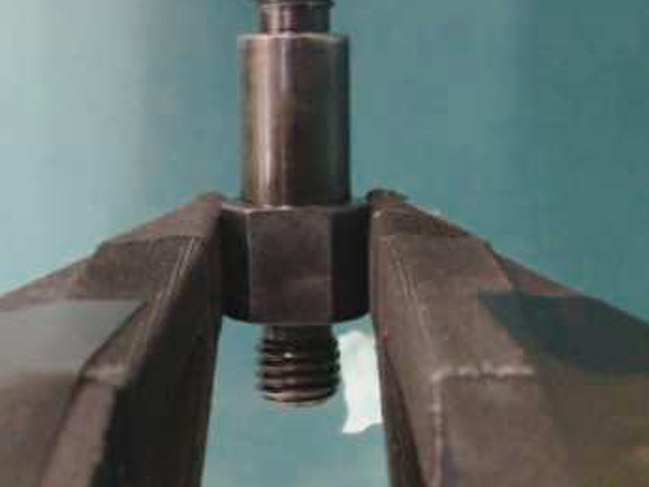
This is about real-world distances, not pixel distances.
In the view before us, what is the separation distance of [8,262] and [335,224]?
3.44 inches

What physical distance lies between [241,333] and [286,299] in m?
0.068

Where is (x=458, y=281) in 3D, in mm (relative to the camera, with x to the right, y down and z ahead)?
(13, 4, 116)

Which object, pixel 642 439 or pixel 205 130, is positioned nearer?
pixel 642 439

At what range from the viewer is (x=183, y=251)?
0.411ft

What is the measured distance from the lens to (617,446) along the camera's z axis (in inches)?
3.21

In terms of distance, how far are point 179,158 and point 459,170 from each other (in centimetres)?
4.8

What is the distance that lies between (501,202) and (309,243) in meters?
0.072

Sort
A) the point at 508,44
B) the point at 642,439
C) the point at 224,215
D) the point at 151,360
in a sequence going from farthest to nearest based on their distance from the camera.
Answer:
the point at 508,44 → the point at 224,215 → the point at 151,360 → the point at 642,439

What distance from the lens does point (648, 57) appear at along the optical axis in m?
0.209

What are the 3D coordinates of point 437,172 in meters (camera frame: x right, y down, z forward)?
(0.019, -0.012, 0.210)

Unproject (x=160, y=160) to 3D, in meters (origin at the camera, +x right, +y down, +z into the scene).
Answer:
(-0.028, -0.014, 0.211)

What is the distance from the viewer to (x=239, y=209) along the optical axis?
0.476 ft

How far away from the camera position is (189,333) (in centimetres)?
12.0

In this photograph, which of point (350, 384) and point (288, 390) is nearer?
point (288, 390)

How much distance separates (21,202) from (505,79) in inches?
3.39

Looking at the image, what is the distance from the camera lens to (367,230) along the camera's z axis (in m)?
0.148

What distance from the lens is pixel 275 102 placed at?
143 millimetres

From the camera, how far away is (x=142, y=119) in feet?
0.692

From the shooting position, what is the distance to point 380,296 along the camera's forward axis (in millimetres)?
141

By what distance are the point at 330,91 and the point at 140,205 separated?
0.248 feet

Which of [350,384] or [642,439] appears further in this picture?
[350,384]

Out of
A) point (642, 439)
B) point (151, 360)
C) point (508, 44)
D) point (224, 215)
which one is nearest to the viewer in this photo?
point (642, 439)
